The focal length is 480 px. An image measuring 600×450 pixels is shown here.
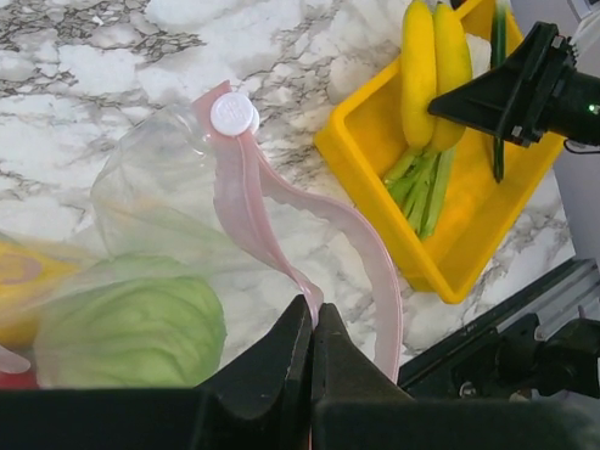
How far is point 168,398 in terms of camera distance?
0.112 feet

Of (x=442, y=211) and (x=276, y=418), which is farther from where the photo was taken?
(x=442, y=211)

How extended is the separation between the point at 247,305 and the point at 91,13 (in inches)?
10.82

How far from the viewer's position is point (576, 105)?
0.40 metres

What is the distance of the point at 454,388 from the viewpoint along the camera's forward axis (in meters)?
0.57

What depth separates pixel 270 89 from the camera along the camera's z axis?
489mm

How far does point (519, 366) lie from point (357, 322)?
0.779 ft

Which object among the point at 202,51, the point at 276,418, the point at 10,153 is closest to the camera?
the point at 276,418

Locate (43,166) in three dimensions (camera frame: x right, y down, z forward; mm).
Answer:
(-191, -44, 371)

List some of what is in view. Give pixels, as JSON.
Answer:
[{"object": "zipper", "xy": [235, 189]}]

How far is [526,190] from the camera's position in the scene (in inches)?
24.08

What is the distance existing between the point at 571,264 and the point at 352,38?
1.734 ft

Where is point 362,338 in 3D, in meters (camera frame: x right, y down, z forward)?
(0.067, 0.123, 0.505)

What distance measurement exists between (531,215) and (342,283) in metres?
0.38

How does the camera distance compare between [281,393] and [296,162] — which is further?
[296,162]

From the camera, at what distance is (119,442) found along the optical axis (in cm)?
3.2

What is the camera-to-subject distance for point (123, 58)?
41.5 centimetres

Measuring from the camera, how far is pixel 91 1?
16.11 inches
